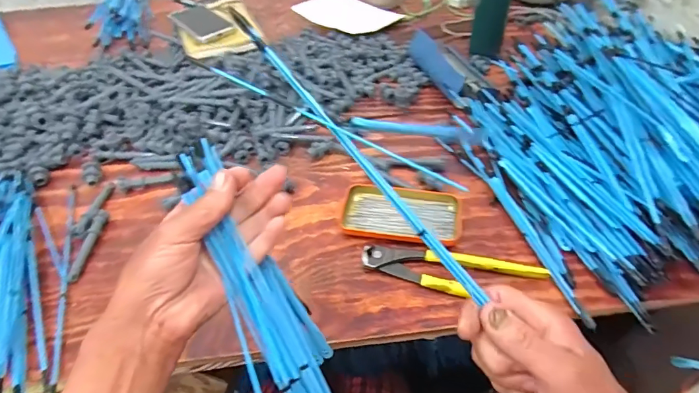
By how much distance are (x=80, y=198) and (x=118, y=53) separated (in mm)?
369

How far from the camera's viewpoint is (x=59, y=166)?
0.646m

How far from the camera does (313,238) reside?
528 millimetres

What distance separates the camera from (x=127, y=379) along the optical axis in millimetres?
276

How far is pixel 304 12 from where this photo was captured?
2.988ft

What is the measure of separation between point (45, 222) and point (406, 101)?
0.548 metres

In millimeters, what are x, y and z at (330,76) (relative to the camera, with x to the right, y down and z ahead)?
(-32, -206, 729)

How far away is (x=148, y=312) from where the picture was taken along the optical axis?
28.2 cm

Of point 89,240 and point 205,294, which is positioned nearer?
point 205,294

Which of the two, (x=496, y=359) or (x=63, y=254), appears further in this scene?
(x=63, y=254)

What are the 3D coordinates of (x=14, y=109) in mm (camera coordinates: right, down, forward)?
(-541, -140, 698)

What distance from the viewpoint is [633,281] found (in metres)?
0.448

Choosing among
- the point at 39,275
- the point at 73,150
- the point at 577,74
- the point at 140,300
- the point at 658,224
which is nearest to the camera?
the point at 140,300

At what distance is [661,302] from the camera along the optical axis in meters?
0.452

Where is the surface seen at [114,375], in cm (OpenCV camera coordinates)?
(-14.8, 11.3, 27.3)

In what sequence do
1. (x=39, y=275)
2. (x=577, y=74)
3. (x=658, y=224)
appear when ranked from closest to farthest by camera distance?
(x=658, y=224) → (x=39, y=275) → (x=577, y=74)

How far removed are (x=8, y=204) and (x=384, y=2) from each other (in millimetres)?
830

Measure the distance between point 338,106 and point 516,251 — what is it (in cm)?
36.3

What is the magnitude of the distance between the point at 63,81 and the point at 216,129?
0.327 meters

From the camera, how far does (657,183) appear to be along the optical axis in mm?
459

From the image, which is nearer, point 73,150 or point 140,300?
point 140,300

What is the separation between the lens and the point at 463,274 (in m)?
0.299

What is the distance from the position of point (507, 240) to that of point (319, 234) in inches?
9.05
